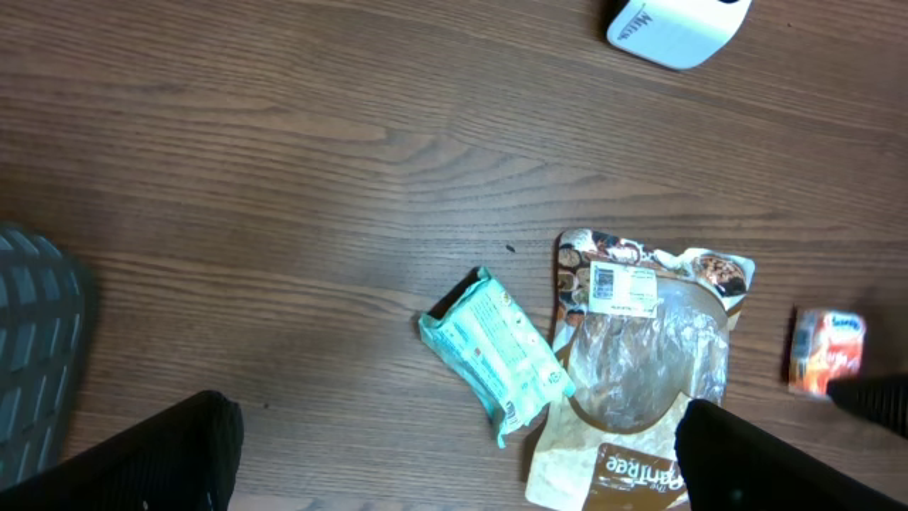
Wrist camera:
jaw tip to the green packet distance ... 245mm
